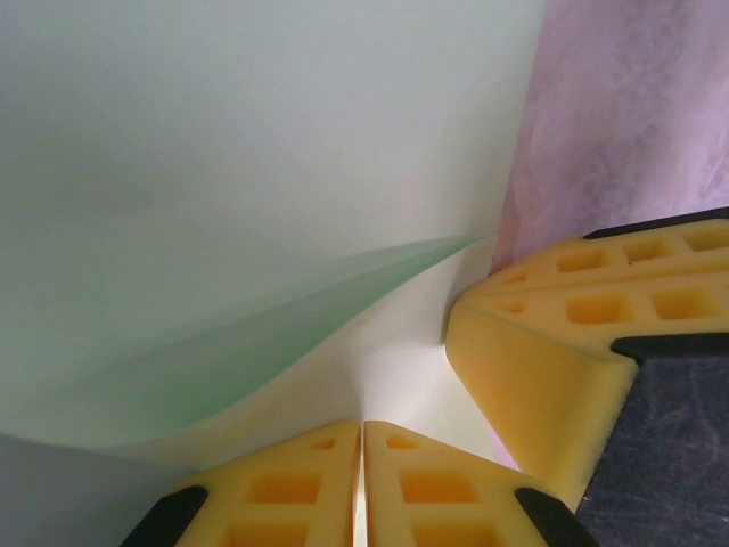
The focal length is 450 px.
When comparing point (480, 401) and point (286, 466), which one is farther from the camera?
point (480, 401)

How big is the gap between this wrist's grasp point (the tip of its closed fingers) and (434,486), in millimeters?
24

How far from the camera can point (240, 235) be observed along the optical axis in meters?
0.061

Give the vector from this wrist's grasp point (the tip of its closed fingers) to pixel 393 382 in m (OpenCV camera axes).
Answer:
(0.007, -0.012, 0.001)

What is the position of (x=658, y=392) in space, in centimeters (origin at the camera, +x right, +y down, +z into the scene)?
(3.9, 1.5, 5.7)

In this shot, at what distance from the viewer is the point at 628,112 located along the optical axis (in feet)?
0.384

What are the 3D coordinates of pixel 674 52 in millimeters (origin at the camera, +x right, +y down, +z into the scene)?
(87, -61, 121)

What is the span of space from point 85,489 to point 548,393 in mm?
69

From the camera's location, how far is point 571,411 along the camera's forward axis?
0.217 feet

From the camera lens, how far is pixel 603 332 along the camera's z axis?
66 mm

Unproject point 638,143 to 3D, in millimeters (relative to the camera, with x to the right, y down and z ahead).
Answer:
(81, -39, 127)

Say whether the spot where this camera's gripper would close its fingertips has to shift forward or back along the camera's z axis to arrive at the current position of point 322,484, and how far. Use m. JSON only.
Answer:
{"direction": "back", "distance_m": 0.028}

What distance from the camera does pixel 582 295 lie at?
7.9cm

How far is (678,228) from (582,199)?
30mm

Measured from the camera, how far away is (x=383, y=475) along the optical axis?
0.068 m

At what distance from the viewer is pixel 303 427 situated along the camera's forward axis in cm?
8.3

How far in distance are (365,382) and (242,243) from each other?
4.2 cm

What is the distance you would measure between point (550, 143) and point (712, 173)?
5.23 inches

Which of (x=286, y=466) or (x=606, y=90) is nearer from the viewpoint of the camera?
(x=286, y=466)

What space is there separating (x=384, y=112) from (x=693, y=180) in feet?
0.535

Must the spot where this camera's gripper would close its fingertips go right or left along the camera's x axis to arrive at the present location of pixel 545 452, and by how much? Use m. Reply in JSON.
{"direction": "right", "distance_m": 0.030}

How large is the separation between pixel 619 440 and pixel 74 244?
74 millimetres

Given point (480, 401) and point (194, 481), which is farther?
point (480, 401)

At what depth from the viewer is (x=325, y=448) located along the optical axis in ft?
0.255

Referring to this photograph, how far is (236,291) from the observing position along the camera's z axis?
0.063 m
